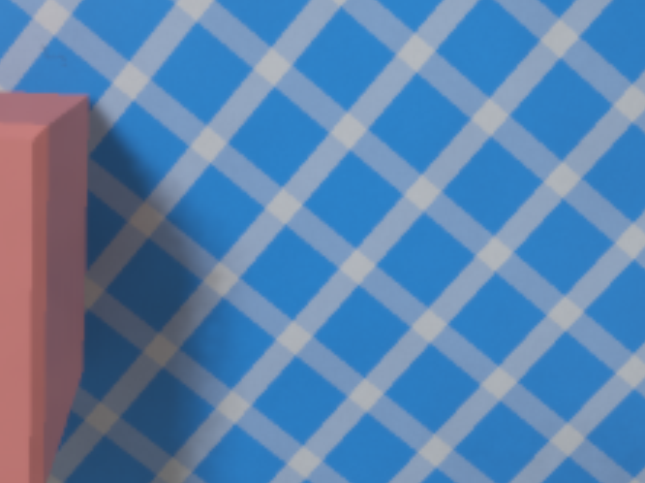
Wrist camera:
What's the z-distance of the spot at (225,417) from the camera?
about 161 mm
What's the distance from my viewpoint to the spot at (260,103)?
about 150 mm
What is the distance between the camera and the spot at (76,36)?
about 145 mm
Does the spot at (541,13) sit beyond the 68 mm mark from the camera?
yep
